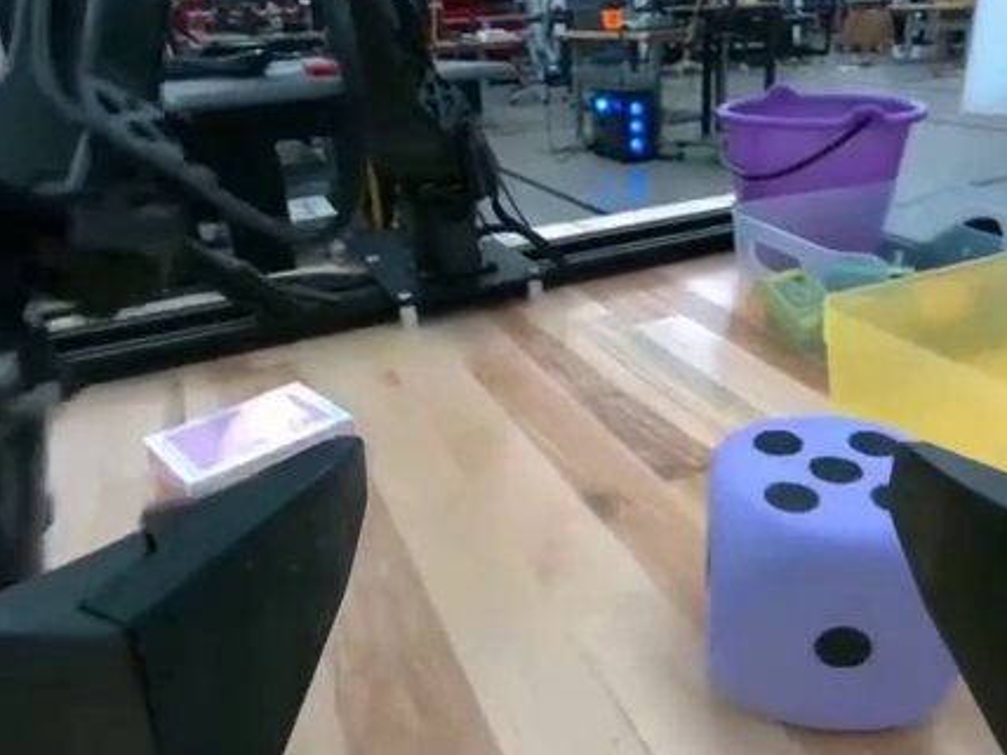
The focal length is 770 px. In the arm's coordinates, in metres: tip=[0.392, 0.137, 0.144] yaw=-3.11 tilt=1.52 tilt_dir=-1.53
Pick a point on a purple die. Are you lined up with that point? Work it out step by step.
Purple die: pixel (829, 652)
Spot straight below the gripper: below the image
Gap right in the image ≈ 0.062 m
Gap up in the image ≈ 0.084 m
Image right, in the arm's axes = (cos(yaw), sin(yaw)) = (cos(-3.11), sin(-3.11)) = (-1.000, -0.032)
Image up, in the arm's axes = (-sin(yaw), cos(yaw)) = (0.032, -1.000)
Move = gap right × image right + gap up × image up = 0.062 × (-1.000, -0.032) + 0.084 × (0.032, -1.000) = (-0.059, -0.086) m
New position = tip + move = (0.392, 0.137) + (-0.059, -0.086) = (0.333, 0.051) m
Length of the move = √((-0.059)² + (-0.086)²) = 0.104 m
Lined up (within 0.02 m)? 0.104 ≥ 0.02, so no
